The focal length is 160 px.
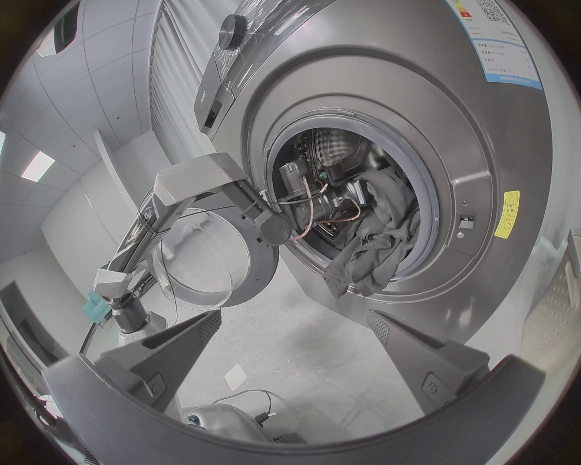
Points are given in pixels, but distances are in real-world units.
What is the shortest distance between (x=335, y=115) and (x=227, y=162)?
181mm

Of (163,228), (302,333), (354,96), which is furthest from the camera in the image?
(302,333)

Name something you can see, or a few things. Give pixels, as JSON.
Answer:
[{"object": "garment", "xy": [382, 243]}]

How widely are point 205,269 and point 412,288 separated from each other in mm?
508

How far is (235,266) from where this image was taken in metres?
0.430

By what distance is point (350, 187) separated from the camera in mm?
289

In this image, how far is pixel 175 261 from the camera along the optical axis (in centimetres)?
39.9

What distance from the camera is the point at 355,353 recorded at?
41.6 centimetres

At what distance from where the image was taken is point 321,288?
511 millimetres

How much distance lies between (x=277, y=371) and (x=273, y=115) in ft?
2.428

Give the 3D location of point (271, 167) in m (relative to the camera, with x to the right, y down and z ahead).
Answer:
(-0.036, -0.124, 0.284)

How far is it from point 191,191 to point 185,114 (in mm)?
1906

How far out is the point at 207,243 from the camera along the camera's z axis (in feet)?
1.287

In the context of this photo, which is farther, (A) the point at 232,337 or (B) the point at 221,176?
(A) the point at 232,337

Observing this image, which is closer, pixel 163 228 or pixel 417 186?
pixel 417 186

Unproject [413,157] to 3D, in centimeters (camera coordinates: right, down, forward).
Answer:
(12.3, -7.5, 12.3)

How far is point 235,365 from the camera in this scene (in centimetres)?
53.4

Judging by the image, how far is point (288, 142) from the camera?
0.755 feet
